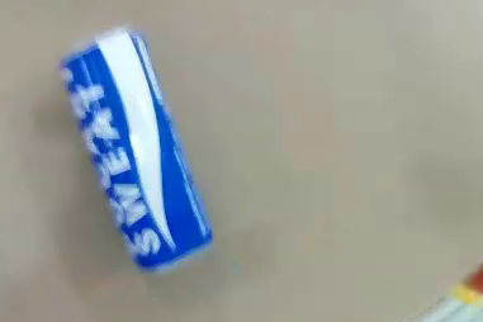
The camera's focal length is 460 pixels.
Based on the photo, the length of the blue can is estimated at 0.13 metres.
The blue can is roughly 0.05 metres across.
